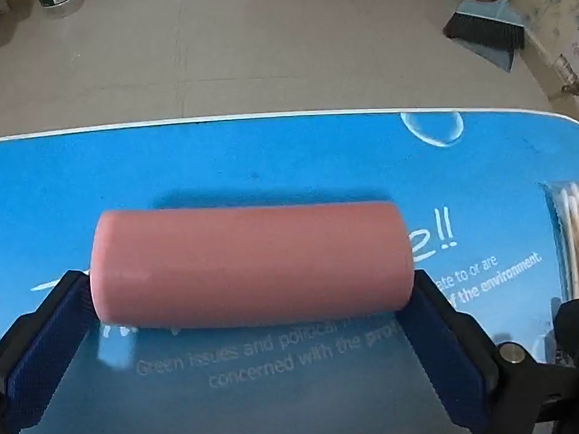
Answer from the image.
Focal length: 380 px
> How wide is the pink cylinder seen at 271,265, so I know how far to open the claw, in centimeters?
roughly 3.2cm
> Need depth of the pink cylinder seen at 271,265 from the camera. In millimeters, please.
roughly 91mm
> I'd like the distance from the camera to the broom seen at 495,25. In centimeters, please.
roughly 98.2cm
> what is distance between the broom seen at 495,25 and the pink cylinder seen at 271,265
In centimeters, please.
roughly 131.4cm
